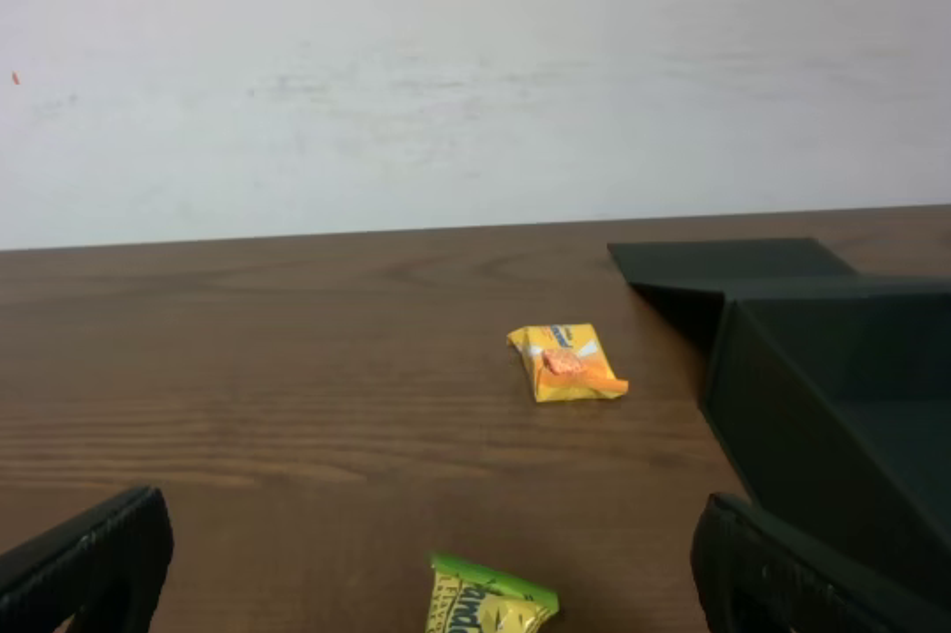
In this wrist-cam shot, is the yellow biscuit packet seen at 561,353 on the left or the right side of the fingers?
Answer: Right
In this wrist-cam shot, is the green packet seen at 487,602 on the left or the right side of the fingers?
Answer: Right
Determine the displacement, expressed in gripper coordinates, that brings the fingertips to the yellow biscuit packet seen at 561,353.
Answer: 0.087 metres to the right, then 0.111 metres down, then 0.252 metres forward
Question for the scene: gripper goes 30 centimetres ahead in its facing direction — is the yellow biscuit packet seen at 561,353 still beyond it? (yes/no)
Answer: No
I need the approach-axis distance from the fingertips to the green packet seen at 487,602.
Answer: 0.078 metres
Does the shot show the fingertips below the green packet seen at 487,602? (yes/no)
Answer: No
